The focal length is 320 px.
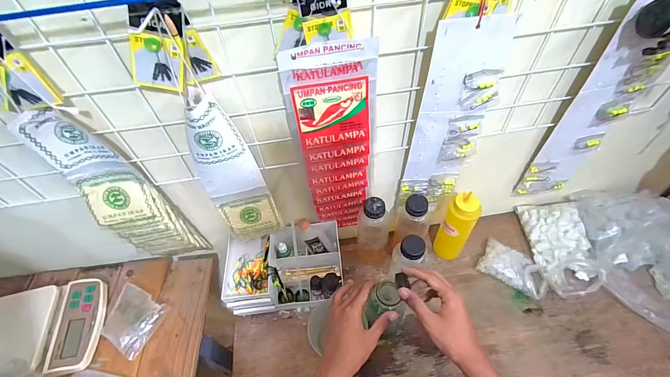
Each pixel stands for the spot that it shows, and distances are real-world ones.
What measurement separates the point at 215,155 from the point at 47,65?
197 millimetres

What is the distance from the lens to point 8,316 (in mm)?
538

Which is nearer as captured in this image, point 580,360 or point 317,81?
point 317,81

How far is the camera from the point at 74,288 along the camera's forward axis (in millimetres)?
590

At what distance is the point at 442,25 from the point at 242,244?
52.5cm

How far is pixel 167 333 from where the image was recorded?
56.6 centimetres

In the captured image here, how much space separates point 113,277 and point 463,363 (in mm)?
649

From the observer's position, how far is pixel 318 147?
1.505ft

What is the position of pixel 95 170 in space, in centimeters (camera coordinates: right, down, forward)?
(-34.2, -2.6, 45.4)

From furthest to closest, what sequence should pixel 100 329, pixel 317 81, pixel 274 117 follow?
pixel 100 329, pixel 274 117, pixel 317 81

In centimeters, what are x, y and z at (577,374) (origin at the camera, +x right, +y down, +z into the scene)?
(42.8, 32.7, 56.2)

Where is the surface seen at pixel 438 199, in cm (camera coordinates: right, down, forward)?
(21.4, 2.3, 66.0)

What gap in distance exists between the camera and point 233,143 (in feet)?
1.449

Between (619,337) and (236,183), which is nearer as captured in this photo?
(236,183)

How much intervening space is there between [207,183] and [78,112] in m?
0.178

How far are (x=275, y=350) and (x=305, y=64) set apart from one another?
52.6 centimetres

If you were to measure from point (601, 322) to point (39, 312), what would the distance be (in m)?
1.029

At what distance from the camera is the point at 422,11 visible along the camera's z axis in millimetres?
369

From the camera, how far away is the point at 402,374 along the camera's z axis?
58.3 centimetres

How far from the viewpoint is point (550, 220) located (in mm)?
694

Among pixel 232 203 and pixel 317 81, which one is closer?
pixel 317 81

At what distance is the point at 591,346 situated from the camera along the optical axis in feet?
1.913

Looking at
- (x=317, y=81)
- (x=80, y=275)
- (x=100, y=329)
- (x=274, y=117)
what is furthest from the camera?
(x=80, y=275)
